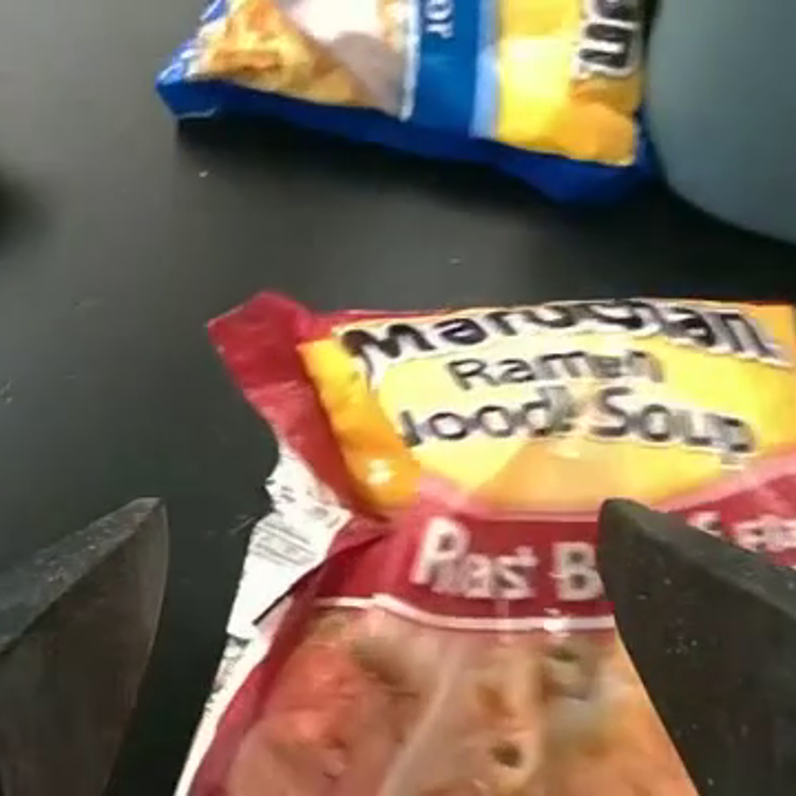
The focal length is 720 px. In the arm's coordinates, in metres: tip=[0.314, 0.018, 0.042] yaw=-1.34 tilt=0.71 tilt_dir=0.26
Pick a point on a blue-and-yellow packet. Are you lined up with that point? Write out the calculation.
Blue-and-yellow packet: at (487, 80)
Where the gripper would land if lowered vertically: (386, 529)
Gap right in the picture ~ 0.026 m
Gap up in the picture ~ 0.104 m
Picture right, in the arm's axes = (cos(yaw), sin(yaw)) = (cos(-1.34), sin(-1.34)) = (0.229, -0.973)
Picture up, in the arm's axes = (-sin(yaw), cos(yaw)) = (0.973, 0.229)
Move = gap right * picture right + gap up * picture up = 0.026 * (0.229, -0.973) + 0.104 * (0.973, 0.229) = (0.107, -0.001) m
Goal = tip + move = (0.314, 0.018) + (0.107, -0.001) = (0.421, 0.017) m
Length of the move = sqrt(0.107**2 + (-0.001)**2) = 0.107 m
Lined up (within 0.02 m)? 0.107 >= 0.02, so no
